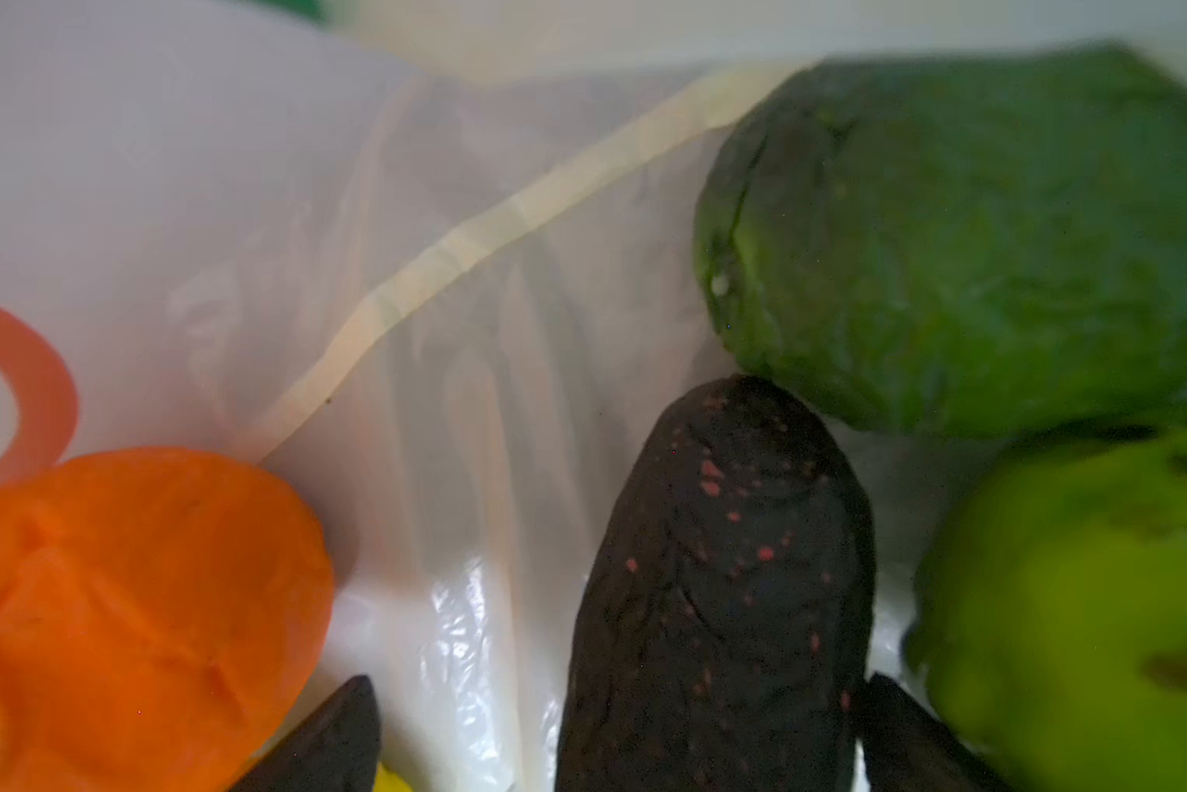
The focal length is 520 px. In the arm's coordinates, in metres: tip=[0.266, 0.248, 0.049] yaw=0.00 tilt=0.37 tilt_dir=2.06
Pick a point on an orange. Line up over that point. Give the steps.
Orange: pixel (129, 585)
Where the gripper would land: (613, 703)
Error right in the image ≈ -0.076 m
Error up in the image ≈ 0.024 m
Image right, in the arm's axes = (cos(yaw), sin(yaw)) = (cos(0.00), sin(0.00)) = (1.000, 0.000)
Image up, in the arm's axes = (-sin(yaw), cos(yaw)) = (0.000, 1.000)
Move = error right × image right + error up × image up = -0.076 × (1.000, 0.000) + 0.024 × (0.000, 1.000) = (-0.076, 0.024) m
Goal = tip + move = (0.266, 0.248) + (-0.076, 0.024) = (0.190, 0.272) m
Length of the move = √((-0.076)² + 0.024²) = 0.080 m
Lined up to begin with (within 0.02 m)? 0.080 ≥ 0.02, so no
